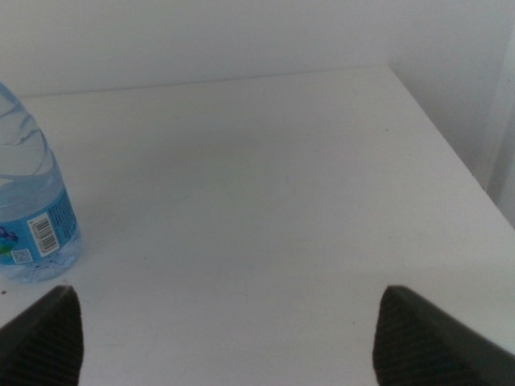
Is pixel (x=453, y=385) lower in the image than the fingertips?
yes

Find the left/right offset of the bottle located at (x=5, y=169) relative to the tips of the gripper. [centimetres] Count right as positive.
-13

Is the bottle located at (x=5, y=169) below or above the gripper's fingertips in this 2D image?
above

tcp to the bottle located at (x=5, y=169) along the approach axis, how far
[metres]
0.19

